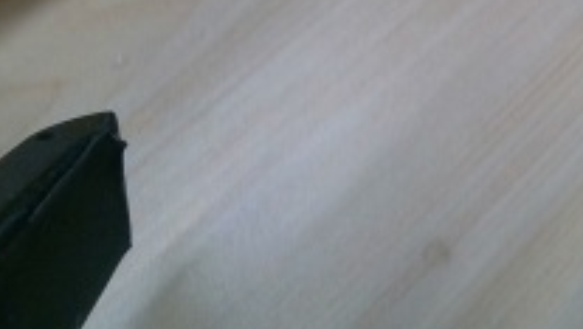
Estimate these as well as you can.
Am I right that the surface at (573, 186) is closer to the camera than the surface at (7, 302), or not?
No
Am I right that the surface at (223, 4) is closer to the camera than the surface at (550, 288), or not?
No
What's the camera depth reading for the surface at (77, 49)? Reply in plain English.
The surface at (77, 49) sits about 144 millimeters away.
